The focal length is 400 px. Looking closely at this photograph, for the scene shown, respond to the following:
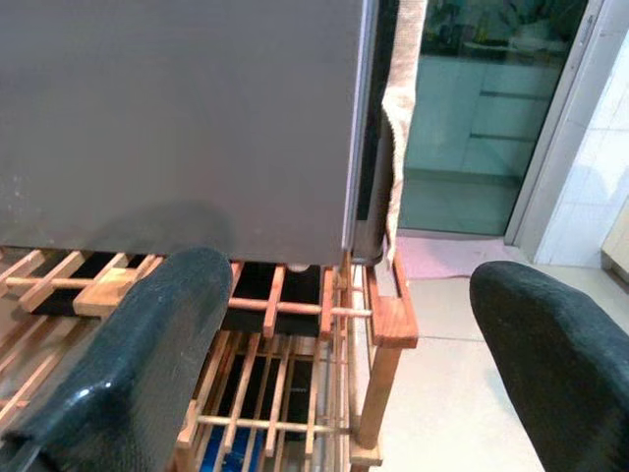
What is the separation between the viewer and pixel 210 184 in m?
0.335

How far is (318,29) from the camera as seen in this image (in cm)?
26.9

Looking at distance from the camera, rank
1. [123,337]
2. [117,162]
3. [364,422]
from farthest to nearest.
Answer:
[364,422] > [117,162] > [123,337]

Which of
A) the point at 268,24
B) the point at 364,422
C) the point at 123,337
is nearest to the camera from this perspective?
the point at 123,337

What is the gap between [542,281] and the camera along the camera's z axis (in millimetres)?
80

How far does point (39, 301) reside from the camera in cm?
35.9

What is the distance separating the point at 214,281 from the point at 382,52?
0.242 meters

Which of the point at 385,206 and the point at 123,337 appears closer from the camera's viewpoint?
the point at 123,337

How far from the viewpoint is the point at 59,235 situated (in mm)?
375

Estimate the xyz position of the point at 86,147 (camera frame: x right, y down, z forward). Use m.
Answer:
(-0.188, -0.076, 0.325)

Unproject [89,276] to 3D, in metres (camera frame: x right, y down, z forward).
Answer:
(-0.221, 0.037, 0.388)

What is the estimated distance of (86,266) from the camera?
38.9cm

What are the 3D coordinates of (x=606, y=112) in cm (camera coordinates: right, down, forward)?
(96.3, -42.2, 131.2)

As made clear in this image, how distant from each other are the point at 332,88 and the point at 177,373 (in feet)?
0.841

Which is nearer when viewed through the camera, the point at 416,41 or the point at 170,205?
the point at 416,41

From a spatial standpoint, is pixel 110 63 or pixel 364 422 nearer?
pixel 110 63

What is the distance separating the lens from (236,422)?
0.452 meters

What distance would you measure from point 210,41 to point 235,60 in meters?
0.020

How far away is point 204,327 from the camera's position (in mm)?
84

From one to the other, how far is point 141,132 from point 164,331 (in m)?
0.292

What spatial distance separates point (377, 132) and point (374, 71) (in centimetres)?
4.3

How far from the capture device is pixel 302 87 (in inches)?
11.35

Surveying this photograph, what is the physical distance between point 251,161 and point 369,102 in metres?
0.103
